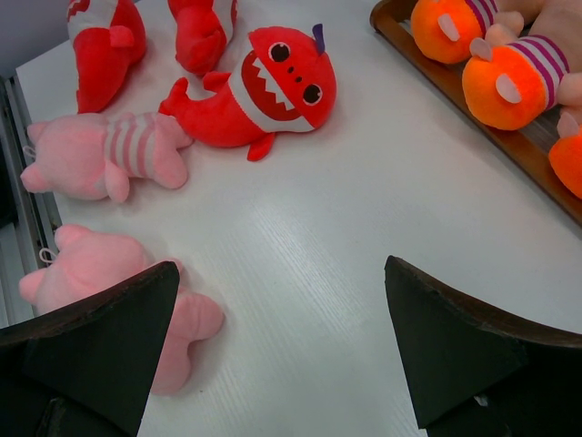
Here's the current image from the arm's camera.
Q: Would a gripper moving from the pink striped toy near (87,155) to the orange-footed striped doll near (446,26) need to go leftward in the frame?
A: No
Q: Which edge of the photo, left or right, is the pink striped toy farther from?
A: Right
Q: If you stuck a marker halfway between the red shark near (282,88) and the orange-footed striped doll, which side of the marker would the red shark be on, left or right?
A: Left
